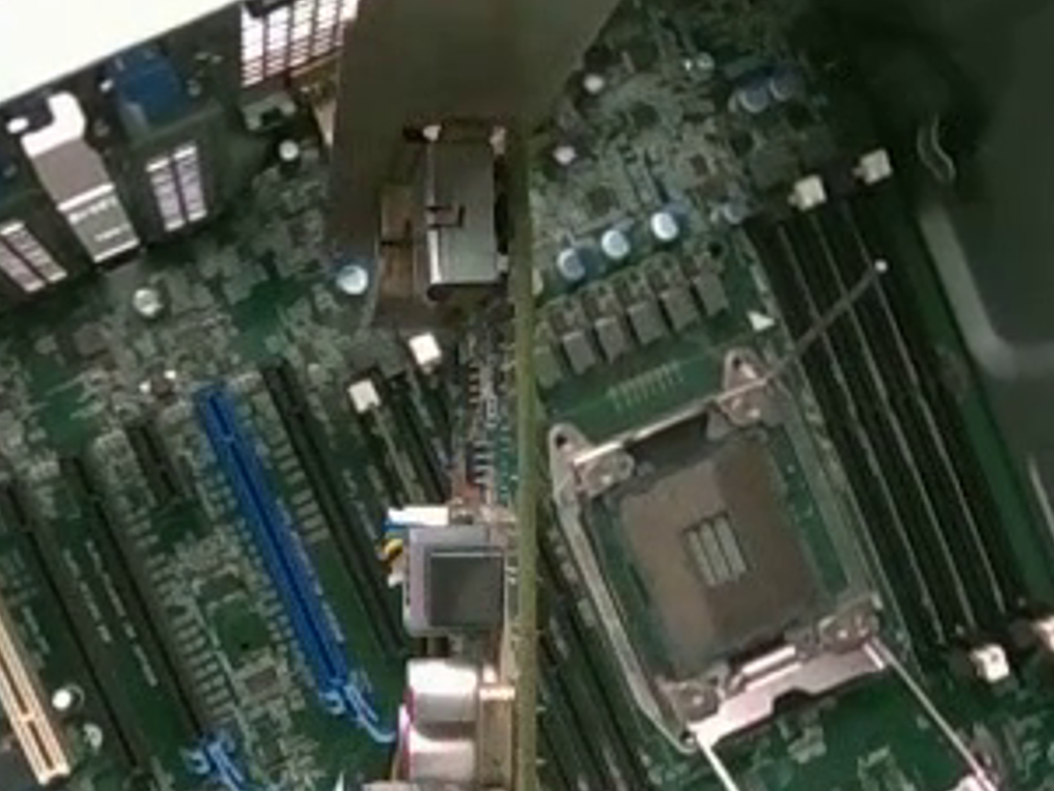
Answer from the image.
Sliding the processor chip at (x=709, y=533) straight sideways out of the frame, which way is the shorter trip, left or right?
right
If you kept only the pixel columns with index below width / 2, would the processor chip at (x=709, y=533) still be visible?
no
